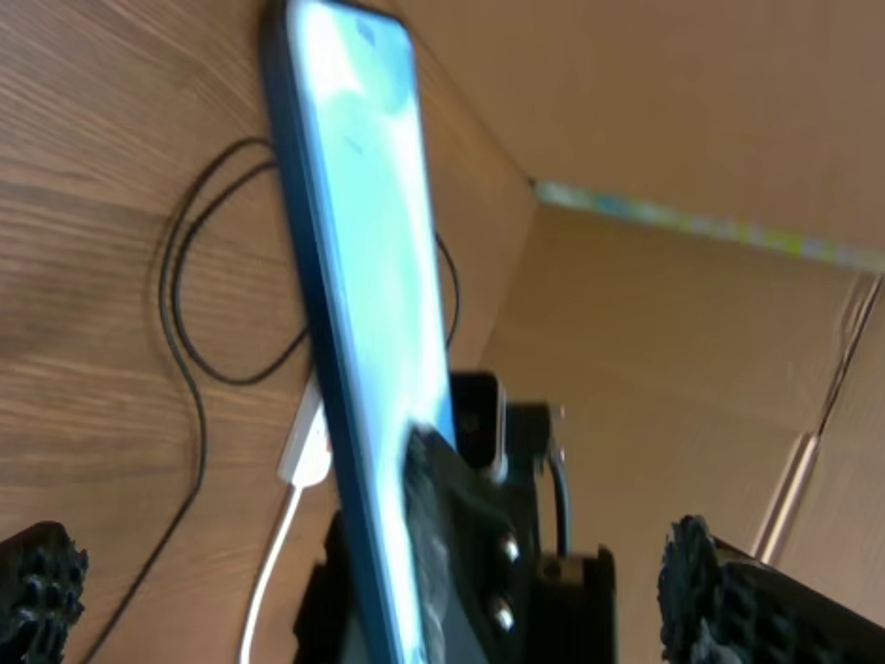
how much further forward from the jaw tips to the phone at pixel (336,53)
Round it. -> 5 cm
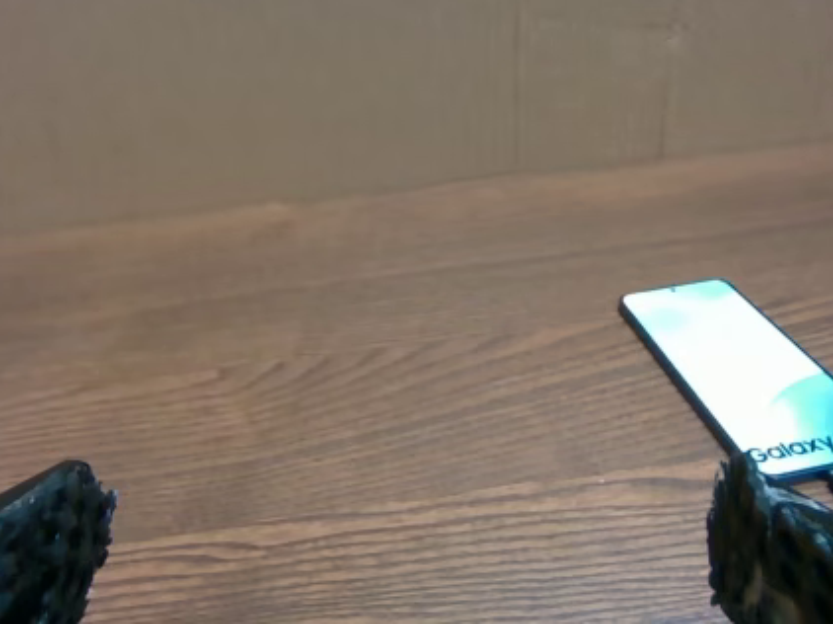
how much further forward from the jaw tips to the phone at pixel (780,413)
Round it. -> 18 cm
